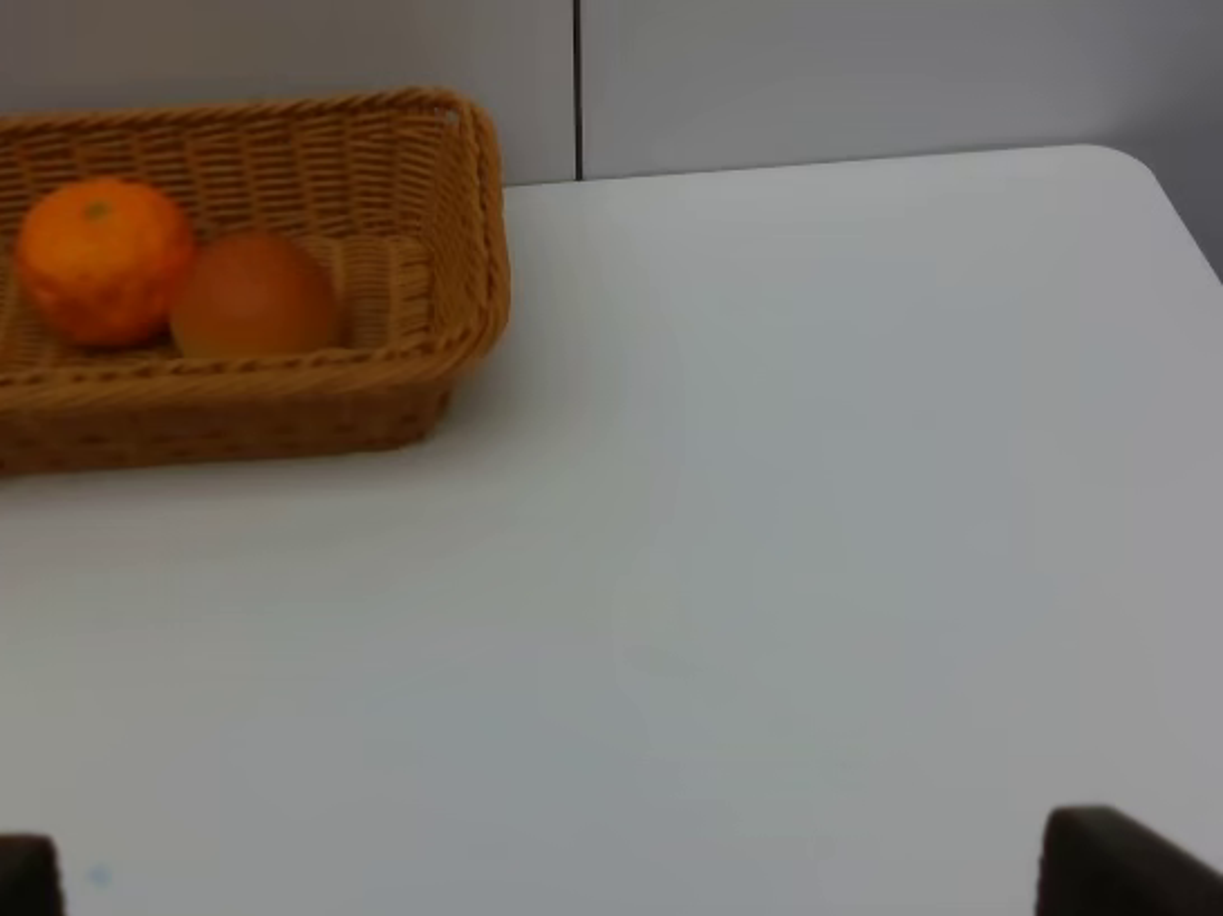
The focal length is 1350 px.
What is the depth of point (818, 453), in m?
0.535
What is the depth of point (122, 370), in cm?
49.2
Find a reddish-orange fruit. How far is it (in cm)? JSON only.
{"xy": [106, 247], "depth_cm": 54.9}
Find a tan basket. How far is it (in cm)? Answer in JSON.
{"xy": [388, 178], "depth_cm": 62.6}
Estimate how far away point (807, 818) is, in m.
0.423
